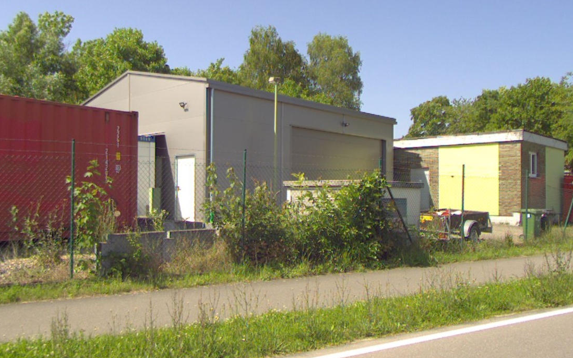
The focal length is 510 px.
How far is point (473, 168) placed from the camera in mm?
24228

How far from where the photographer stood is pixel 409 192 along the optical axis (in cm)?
1241

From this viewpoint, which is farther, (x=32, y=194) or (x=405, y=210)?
(x=405, y=210)

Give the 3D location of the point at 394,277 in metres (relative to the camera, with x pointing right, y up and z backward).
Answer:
(1.79, -1.60, -8.94)

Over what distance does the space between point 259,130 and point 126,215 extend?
26.8ft

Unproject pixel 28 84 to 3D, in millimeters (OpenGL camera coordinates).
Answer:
(-18894, 6708, -35846)

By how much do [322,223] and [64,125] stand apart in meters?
5.42

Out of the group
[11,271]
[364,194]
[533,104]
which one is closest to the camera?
[11,271]

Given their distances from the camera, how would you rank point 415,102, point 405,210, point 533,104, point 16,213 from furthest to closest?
point 415,102, point 533,104, point 405,210, point 16,213

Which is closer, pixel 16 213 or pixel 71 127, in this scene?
pixel 16 213

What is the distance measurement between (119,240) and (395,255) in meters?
5.74

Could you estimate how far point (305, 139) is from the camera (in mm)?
20772

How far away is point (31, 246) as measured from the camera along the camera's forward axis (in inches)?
320

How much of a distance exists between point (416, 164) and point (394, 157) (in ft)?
3.74

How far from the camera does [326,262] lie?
9.66 meters

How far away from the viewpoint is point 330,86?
180 ft

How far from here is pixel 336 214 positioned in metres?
10.9

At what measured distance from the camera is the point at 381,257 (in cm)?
1070

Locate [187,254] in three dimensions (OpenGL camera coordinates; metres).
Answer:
(-1.65, -1.20, -8.38)

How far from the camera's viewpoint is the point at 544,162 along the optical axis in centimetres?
2624

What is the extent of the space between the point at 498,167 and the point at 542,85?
45712 mm

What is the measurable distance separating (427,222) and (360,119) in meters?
12.0

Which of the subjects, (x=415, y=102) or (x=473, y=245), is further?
(x=415, y=102)
